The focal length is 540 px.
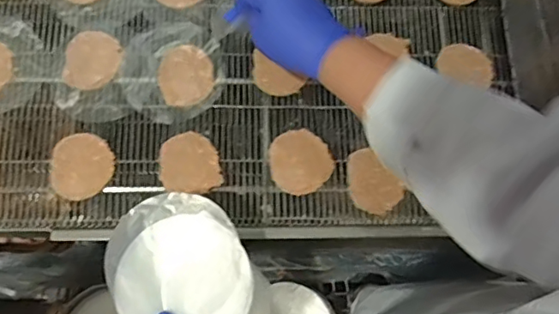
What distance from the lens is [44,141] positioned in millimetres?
603

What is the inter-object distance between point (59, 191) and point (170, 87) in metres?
0.17

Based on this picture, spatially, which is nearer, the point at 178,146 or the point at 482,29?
the point at 178,146

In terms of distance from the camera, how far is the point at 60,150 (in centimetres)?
58.7

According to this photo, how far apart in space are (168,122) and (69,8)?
0.606 ft

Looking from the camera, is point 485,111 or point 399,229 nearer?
point 485,111

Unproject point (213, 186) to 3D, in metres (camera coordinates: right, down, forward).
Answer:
(-0.072, 0.032, 0.593)

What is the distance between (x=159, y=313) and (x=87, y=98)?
26.8cm

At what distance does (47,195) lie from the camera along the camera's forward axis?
590 mm

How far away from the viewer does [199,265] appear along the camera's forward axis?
19.19 inches

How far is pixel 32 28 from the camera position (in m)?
0.63

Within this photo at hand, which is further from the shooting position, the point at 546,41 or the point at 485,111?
the point at 546,41

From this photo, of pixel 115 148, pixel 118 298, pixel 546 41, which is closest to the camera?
pixel 118 298

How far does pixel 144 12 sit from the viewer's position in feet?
2.13

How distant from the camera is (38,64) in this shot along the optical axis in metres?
0.62

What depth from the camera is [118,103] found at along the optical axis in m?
0.62

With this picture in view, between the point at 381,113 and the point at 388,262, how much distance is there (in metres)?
0.36

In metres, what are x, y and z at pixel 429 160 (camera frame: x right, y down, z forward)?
(0.119, 0.002, 0.431)

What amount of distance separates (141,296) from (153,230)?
5.9 cm

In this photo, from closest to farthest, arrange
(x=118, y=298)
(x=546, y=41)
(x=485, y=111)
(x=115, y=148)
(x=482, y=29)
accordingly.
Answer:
(x=485, y=111), (x=118, y=298), (x=546, y=41), (x=115, y=148), (x=482, y=29)

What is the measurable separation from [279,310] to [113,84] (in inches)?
14.88

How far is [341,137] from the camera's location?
0.62m

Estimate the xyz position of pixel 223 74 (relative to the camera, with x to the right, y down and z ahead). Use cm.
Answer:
(-6.5, -9.6, 62.9)
